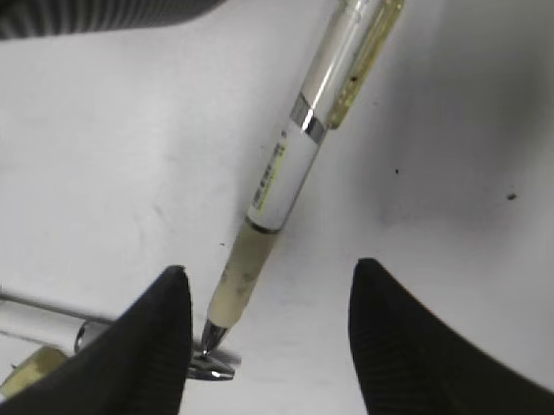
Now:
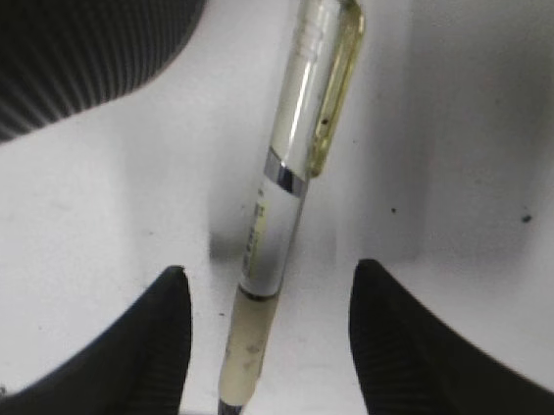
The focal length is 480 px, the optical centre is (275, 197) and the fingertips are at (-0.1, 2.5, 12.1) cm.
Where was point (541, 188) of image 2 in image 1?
[530, 171]
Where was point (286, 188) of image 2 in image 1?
[308, 133]
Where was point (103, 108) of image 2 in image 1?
[150, 31]
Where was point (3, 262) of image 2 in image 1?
[24, 163]
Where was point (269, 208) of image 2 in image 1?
[288, 149]
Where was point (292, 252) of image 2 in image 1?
[300, 194]
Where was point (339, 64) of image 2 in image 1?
[377, 27]
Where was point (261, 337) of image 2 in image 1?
[257, 267]
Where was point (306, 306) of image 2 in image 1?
[301, 247]
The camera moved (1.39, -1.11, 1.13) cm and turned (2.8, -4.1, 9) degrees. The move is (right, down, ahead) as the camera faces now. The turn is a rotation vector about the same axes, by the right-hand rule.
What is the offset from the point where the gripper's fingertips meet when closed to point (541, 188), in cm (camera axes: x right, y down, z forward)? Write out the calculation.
In image 1: (530, 171)
Lens distortion: small
With the camera's turn undone = (530, 171) rotated by (-2.8, 4.1, -9) degrees = (569, 150)
Parallax in y = 150 - 188 = -38 px
Pixels from centre = 150 - 197 = -47 px
Depth = (focal length * move down - pixels from centre * move ahead) / parallax = (480 * (-1.11) - (-47) * 1.13) / (-38) = (-532.8 - (-53.11)) / (-38) = -479.69 / (-38) = 12.6 cm
Right of the camera = (x - centre x) * depth / focal length = (541 - 275) * 12.6 / 480 = 7.0 cm
Down from the camera = (y - centre y) * depth / focal length = (188 - 197) * 12.6 / 480 = -0.2 cm
Offset = (right, down, depth) - fingertips = (7.0, -0.2, 12.6) - (-0.1, 2.5, 12.1) = (7.1, -2.7, 0.5) cm
Between the fingers? no
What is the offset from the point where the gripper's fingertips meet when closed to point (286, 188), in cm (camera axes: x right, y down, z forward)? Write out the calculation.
In image 1: (308, 133)
Lens distortion: small
With the camera's turn undone = (308, 133) rotated by (-2.8, 4.1, -9) degrees = (334, 149)
Parallax in x = 334 - 286 = 48 px
Pixels from centre = 334 - 275 = 59 px
Depth = (focal length * move right - pixels from centre * move ahead) / parallax = (480 * 1.39 - 59 * 1.13) / 48 = (667.2 - 66.67) / 48 = 600.53 / 48 = 12.5 cm
Right of the camera = (x - centre x) * depth / focal length = (286 - 275) * 12.5 / 480 = 0.3 cm
Down from the camera = (y - centre y) * depth / focal length = (188 - 197) * 12.5 / 480 = -0.2 cm
Offset = (right, down, depth) - fingertips = (0.3, -0.2, 12.5) - (-0.1, 2.5, 12.1) = (0.4, -2.7, 0.4) cm
Between the fingers? no
